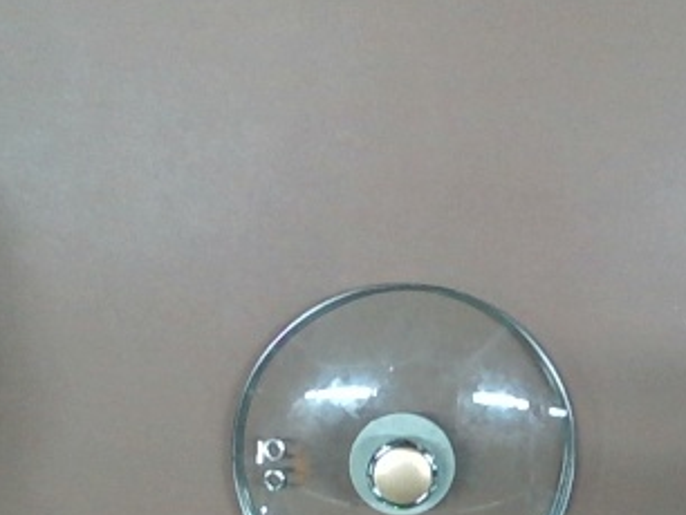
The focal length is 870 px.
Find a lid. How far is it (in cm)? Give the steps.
Location: (404, 455)
Edges: (234, 451), (575, 451)
Apparent size = 575 - 234 = 341 px
Actual size ~ 24.1 cm
Distance = focal length * actual size / apparent size = 870 * 24.1 / 341 = 61.5 cm
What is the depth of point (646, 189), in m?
0.607
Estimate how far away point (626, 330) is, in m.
0.612
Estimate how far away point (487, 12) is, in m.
0.600
